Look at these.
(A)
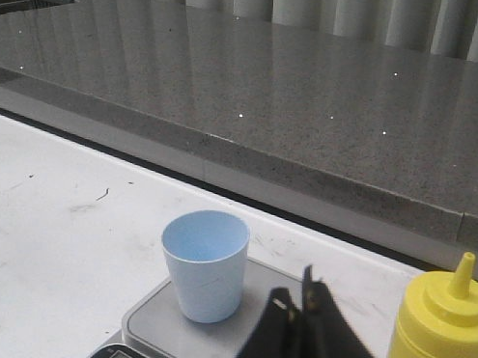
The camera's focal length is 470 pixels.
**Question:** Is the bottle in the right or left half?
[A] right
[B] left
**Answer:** A

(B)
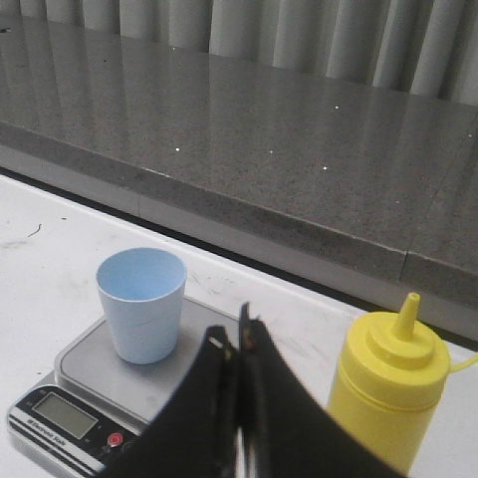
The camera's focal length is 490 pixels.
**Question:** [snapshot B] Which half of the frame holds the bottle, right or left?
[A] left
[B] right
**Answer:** B

